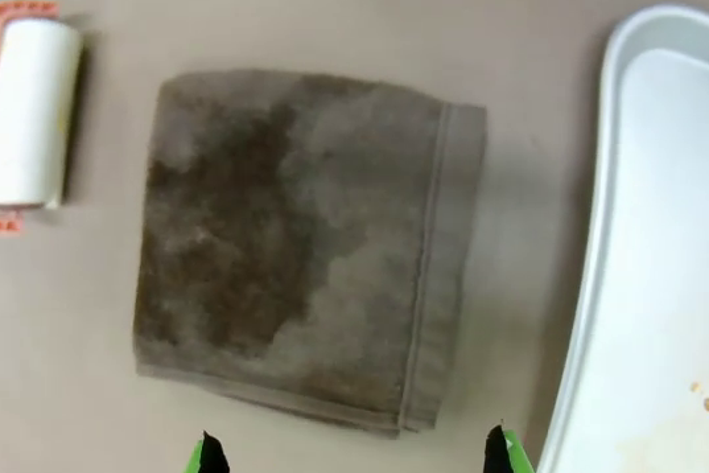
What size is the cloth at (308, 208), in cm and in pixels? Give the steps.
Real size ~ 16.6 cm
Edge pixels: (280, 407), (327, 75)
Apparent size = sqrt((327 - 280)**2 + (407 - 75)**2) = 335 px
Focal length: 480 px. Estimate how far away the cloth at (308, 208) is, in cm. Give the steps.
Distance = focal length * real size / apparent size = 480 * 16.6 / 335 = 23.8 cm
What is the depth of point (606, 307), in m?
0.21
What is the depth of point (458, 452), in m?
0.24
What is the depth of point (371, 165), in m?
0.21
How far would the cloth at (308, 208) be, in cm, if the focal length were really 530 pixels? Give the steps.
Distance = focal length * real size / apparent size = 530 * 16.6 / 335 = 26.3 cm
